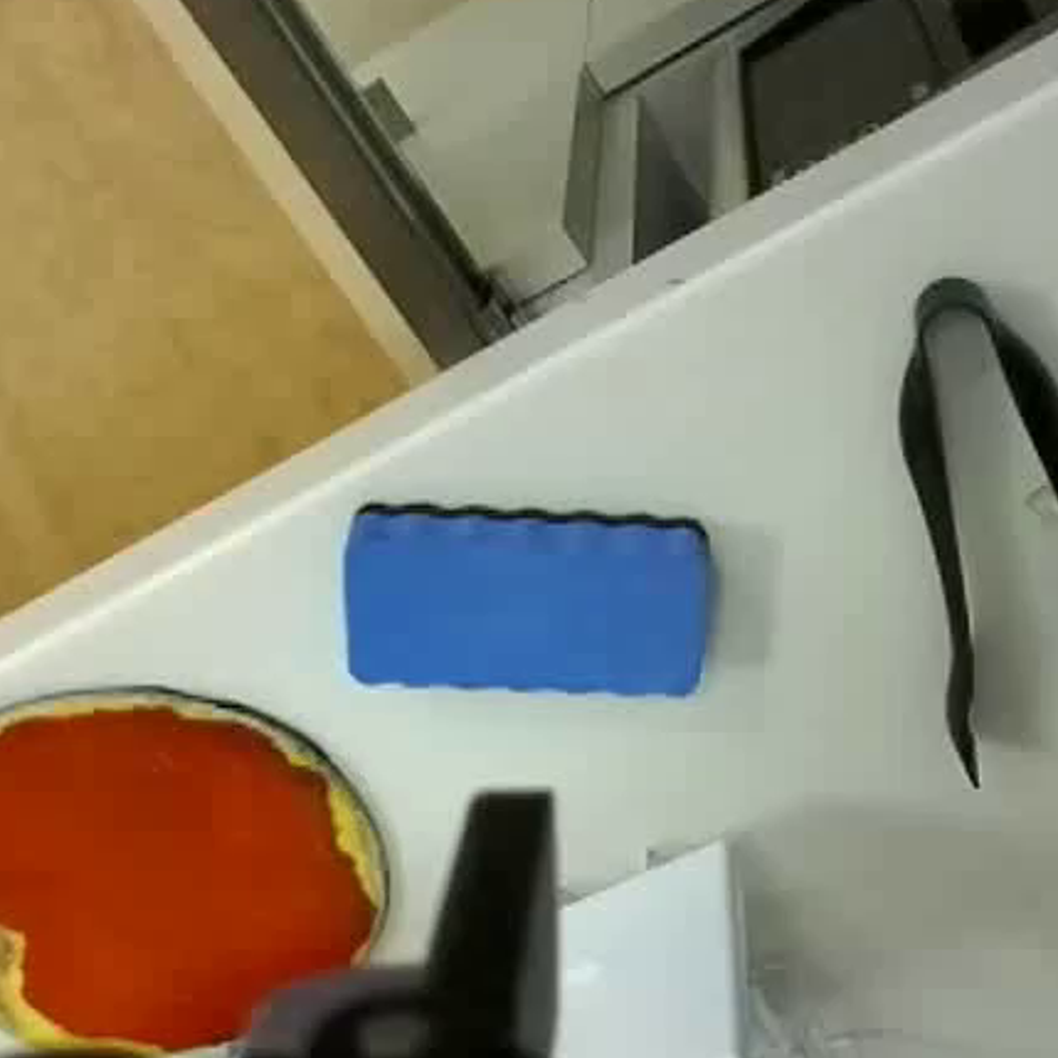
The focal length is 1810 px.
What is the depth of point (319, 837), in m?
0.589
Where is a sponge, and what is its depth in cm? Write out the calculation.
Position in the image: (531, 607)
Edges: (342, 593), (716, 610)
Size in pixels = sqrt((716 - 342)**2 + (610 - 593)**2) = 374 px
Real size ~ 10.8 cm
Depth = focal length * real size / size in pixels = 1810 * 10.8 / 374 = 52.3 cm
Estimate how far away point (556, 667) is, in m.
0.534
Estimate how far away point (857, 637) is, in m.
0.567
